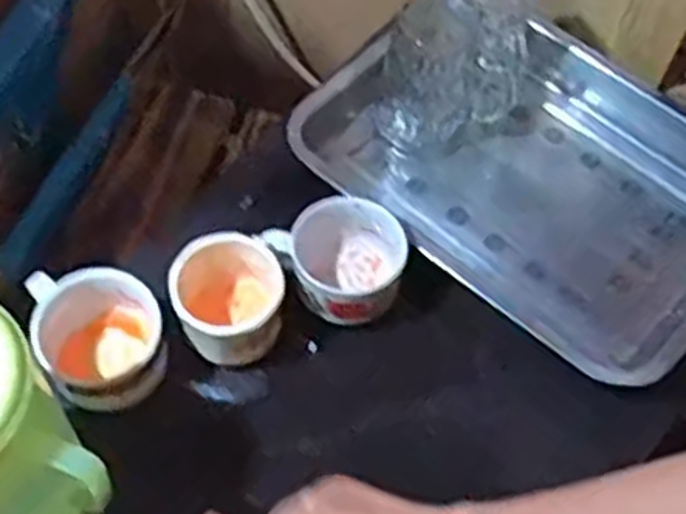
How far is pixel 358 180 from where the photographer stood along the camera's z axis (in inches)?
30.06

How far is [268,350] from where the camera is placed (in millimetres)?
664

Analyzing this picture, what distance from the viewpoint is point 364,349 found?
68.3cm

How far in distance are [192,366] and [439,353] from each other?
0.182 meters

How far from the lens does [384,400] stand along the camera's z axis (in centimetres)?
67.9

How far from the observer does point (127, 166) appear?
911 mm

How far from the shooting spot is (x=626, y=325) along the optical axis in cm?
70.5

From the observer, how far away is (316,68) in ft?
3.326

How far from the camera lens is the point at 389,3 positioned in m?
0.897

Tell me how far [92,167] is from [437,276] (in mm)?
395

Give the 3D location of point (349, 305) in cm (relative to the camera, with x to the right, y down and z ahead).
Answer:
(0.4, 3.5, 65.8)

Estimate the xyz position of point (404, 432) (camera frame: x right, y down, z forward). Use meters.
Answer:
(0.045, 0.129, 0.674)

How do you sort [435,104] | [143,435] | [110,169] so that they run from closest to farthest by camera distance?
1. [143,435]
2. [435,104]
3. [110,169]

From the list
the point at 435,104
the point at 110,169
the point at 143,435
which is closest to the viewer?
the point at 143,435

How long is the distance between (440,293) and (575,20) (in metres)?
0.332

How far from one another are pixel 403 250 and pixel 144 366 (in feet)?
0.664

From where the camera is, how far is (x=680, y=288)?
0.722 m

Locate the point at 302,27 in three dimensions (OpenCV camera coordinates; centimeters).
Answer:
(-4.3, -24.7, 98.0)

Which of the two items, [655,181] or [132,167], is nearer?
[655,181]

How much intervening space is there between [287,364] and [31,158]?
1.202 feet

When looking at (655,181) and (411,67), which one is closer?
(411,67)

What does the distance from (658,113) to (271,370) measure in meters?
0.392
